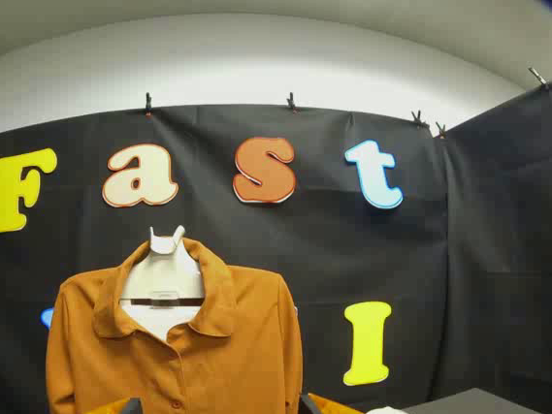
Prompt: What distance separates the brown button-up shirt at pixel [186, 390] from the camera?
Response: 390mm

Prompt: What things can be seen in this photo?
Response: shirt, white hanger form, colorful letters, black curtain, clips

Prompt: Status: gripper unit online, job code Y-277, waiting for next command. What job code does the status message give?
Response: The job code is Y-277.

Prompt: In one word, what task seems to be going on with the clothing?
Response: hanging

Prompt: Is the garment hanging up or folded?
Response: hanging up

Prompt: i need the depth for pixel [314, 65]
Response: 1267mm

